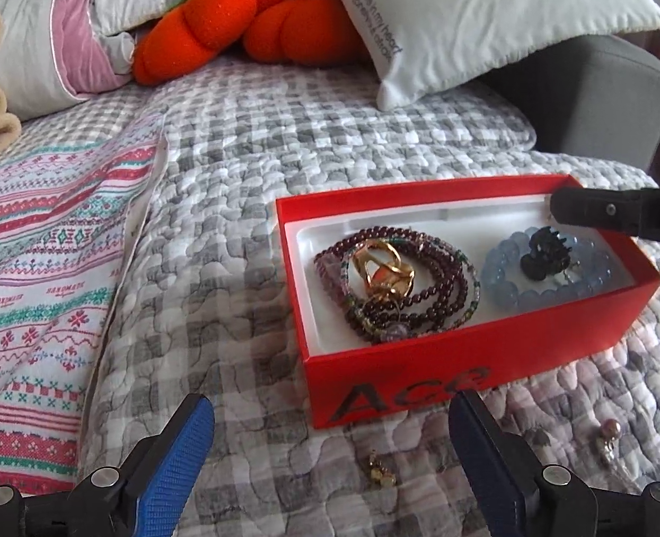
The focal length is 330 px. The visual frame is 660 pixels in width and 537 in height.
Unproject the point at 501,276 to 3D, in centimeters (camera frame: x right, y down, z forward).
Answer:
(7.9, 0.3, 16.9)

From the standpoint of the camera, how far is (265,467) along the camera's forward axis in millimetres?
148

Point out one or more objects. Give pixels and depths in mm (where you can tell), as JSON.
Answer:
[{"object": "striped blanket", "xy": [16, 260], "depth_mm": 296}, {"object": "gold ring", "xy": [381, 271]}, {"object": "pearl earring", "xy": [609, 435], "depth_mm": 142}, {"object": "dark red bead bracelet", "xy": [445, 282]}, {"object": "red box", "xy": [403, 382], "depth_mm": 146}, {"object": "pale blue bead bracelet", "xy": [509, 292]}]

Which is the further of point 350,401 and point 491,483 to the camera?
point 350,401

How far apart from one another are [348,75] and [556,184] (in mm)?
425

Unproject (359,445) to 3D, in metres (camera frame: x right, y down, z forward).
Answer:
(0.013, 0.076, 0.156)

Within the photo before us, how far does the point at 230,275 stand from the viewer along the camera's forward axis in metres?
0.229

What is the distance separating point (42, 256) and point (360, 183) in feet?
1.003

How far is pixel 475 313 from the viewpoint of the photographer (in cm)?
16.1

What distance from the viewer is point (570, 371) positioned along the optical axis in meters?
0.177

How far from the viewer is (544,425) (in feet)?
0.514

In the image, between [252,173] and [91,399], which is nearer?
[91,399]

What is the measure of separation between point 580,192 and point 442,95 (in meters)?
0.370

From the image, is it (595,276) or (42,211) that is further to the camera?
(42,211)

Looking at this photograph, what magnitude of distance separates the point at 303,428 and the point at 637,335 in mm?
208

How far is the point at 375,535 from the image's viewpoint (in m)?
0.126

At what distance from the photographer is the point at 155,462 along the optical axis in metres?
0.080

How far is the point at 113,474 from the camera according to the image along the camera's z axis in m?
0.073
